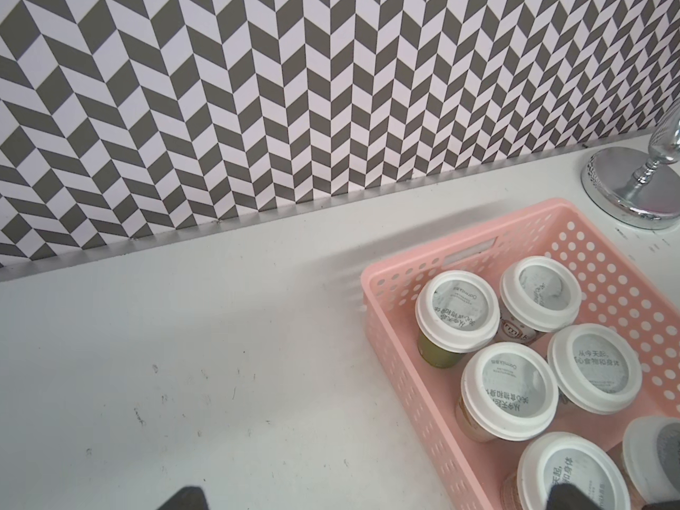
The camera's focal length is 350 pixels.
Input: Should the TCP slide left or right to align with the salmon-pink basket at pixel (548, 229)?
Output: right
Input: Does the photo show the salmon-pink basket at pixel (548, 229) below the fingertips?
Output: no
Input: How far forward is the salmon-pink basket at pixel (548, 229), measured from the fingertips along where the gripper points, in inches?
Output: 13
